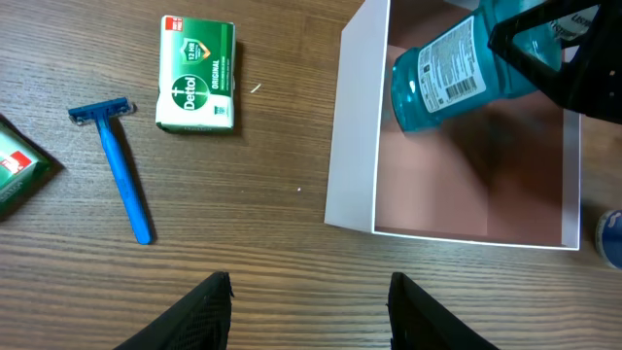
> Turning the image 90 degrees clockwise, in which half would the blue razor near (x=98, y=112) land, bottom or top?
top
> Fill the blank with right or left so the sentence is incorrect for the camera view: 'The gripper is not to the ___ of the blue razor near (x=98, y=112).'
right
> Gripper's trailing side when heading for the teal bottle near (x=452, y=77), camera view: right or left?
left
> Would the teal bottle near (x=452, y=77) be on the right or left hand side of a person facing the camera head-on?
left
